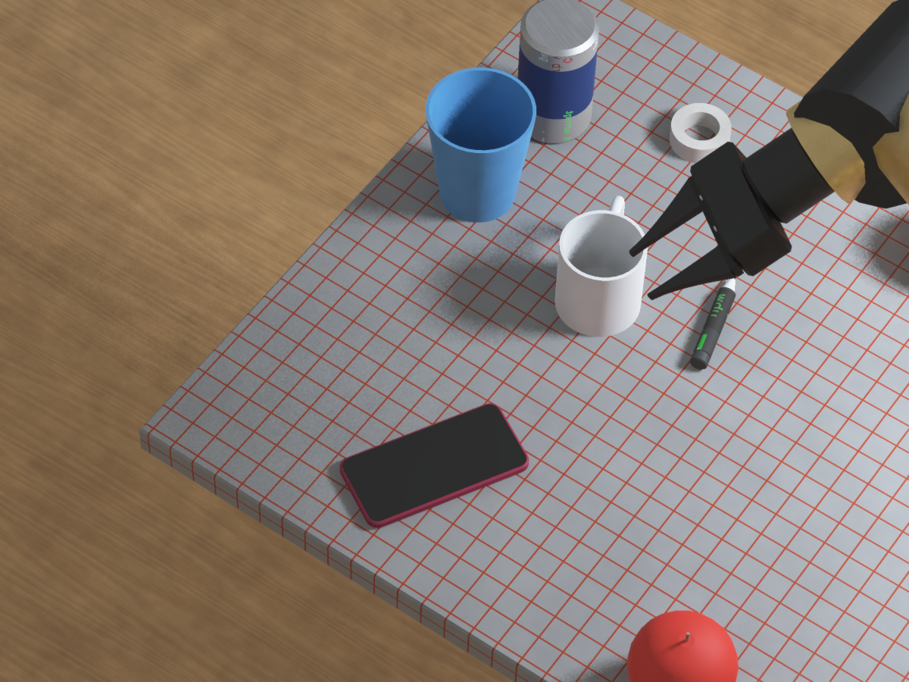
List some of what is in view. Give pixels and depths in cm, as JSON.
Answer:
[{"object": "cup", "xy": [479, 140], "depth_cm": 252.2}, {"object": "mug", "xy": [600, 272], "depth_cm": 247.7}]

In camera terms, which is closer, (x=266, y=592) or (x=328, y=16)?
(x=266, y=592)

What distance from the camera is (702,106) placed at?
256.4 cm

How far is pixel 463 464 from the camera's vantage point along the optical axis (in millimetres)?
2359

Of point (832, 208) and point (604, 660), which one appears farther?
point (832, 208)

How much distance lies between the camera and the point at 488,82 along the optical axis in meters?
2.47

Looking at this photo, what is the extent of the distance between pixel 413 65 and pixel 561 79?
1116 millimetres

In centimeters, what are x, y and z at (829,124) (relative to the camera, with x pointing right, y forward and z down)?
(26.3, 207.4, -15.1)

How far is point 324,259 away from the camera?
2.48m

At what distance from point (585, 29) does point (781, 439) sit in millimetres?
383

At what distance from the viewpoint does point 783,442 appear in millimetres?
2388

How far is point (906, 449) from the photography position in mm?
2386

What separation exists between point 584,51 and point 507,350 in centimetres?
25.9

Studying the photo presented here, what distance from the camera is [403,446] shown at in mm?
2368

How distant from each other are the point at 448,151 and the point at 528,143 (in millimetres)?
71

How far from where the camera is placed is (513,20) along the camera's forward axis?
363.3cm

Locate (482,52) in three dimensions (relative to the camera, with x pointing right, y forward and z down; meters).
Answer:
(0.035, 3.602, -0.351)
